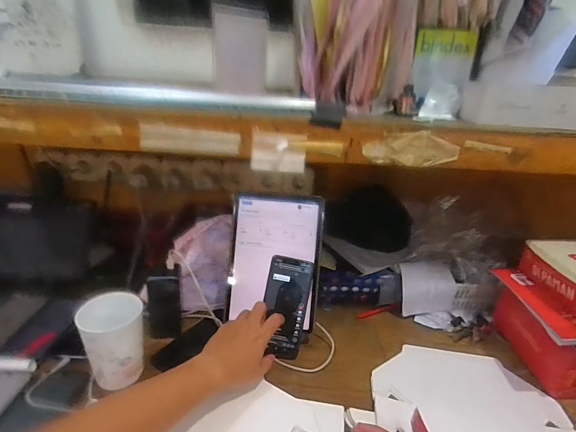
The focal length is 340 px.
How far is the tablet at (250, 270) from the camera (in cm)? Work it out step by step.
Edge pixels: (316, 196), (305, 333)
Physical size ≈ 25.4 cm
Apparent size = sqrt((316 - 305)^2 + (333 - 196)^2) = 137 px
Depth = focal length * physical size / apparent size = 340 * 25.4 / 137 = 63.0 cm
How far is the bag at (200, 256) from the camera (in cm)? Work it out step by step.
Edge pixels: (203, 218), (202, 310)
Physical size ≈ 17.8 cm
Apparent size = sqrt((203 - 202)^2 + (310 - 218)^2) = 92 px
Depth = focal length * physical size / apparent size = 340 * 17.8 / 92 = 65.8 cm
